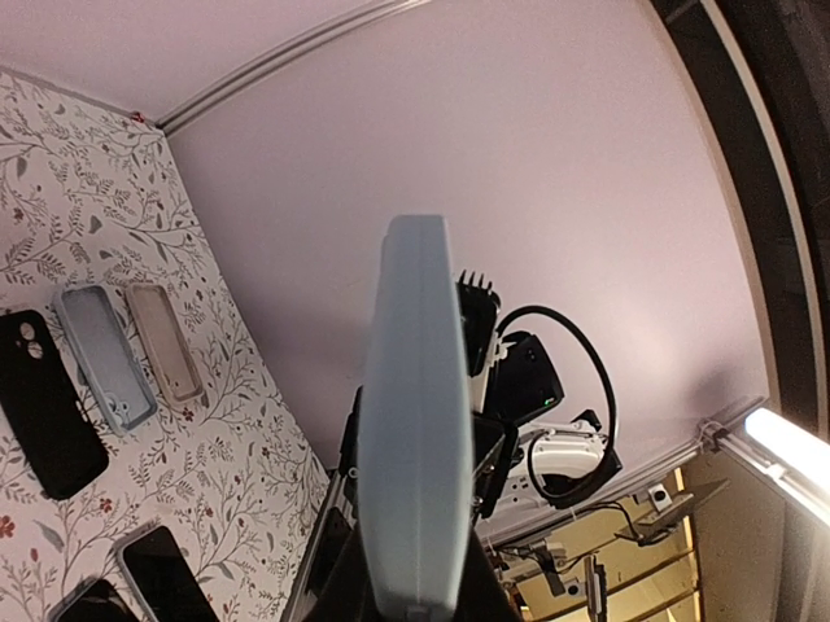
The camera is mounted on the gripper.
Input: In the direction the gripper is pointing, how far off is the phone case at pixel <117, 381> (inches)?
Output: 9.3
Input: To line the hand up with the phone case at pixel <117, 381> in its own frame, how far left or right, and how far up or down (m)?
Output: left: 0.291, then down: 0.139
